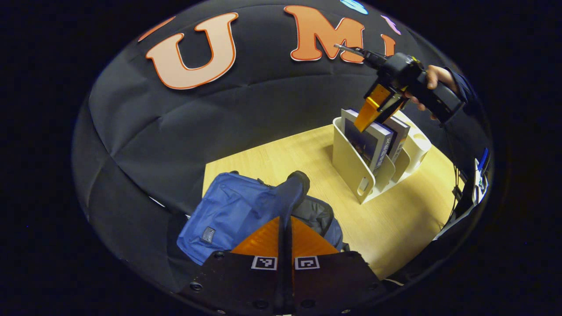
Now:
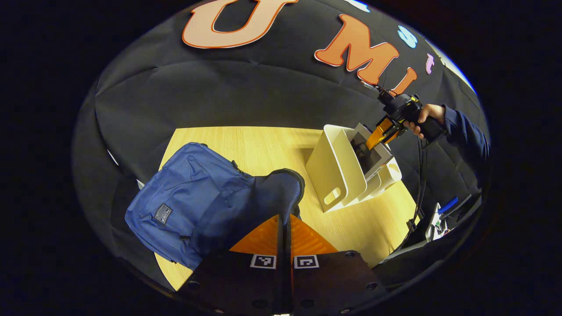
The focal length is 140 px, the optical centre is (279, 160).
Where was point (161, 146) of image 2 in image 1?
[198, 182]
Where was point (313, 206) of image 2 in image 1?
[348, 201]
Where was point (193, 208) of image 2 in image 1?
[232, 225]
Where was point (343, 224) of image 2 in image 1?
[384, 212]
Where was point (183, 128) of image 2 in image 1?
[212, 161]
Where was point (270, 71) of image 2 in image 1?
[262, 87]
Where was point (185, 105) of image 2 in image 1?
[204, 140]
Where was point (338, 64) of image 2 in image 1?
[319, 57]
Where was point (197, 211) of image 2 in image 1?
[235, 227]
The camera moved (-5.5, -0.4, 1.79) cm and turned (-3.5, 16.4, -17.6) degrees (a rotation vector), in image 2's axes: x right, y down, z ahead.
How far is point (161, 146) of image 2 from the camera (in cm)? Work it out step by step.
Same point in image 1: (198, 182)
Lens distortion: too large to triangulate
Estimated depth: about 48.6 cm
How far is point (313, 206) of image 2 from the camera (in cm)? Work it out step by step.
Same point in image 1: (348, 201)
Lens distortion: too large to triangulate
Estimated depth: about 42.5 cm
